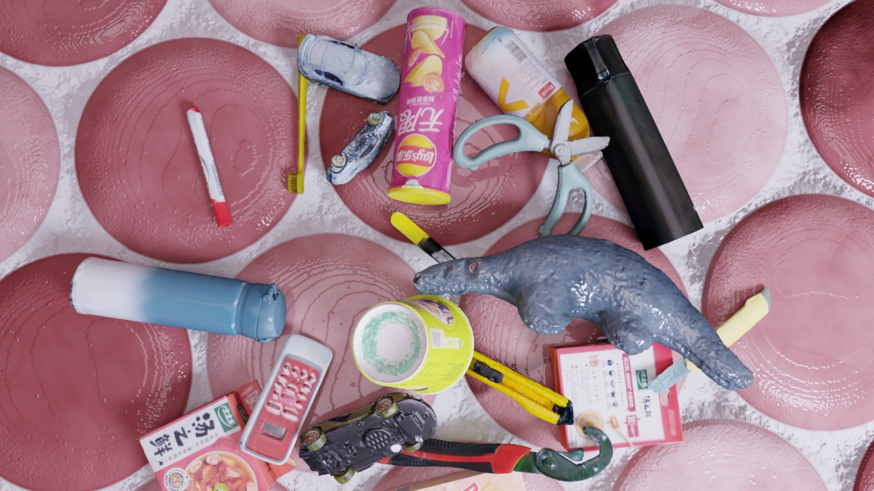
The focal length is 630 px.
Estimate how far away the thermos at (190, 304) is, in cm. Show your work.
Opposite edges: (71, 282), (285, 316)
Physical size across the line of sight ≈ 23.8 cm
Size in the image = √((285 - 71)² + (316 - 282)²) = 217 px
Distance from the camera = focal length × physical size / size in the image = 630 × 23.8 / 217 = 69.1 cm
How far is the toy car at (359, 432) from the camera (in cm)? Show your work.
Opposite edges: (307, 465), (431, 407)
Physical size across the line of sight ≈ 14.6 cm
Size in the image = √((431 - 307)² + (465 - 407)²) = 137 px
Distance from the camera = focal length × physical size / size in the image = 630 × 14.6 / 137 = 67.1 cm
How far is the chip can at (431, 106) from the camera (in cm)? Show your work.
Opposite edges: (434, 7), (417, 204)
Physical size across the line of sight ≈ 22.4 cm
Size in the image = √((434 - 417)² + (204 - 7)²) = 198 px
Distance from the camera = focal length × physical size / size in the image = 630 × 22.4 / 198 = 71.3 cm
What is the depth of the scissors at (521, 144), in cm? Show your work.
Opposite edges: (470, 124), (586, 223)
Physical size across the line of sight ≈ 16.9 cm
Size in the image = √((586 - 470)² + (223 - 124)²) = 153 px
Distance from the camera = focal length × physical size / size in the image = 630 × 16.9 / 153 = 69.6 cm
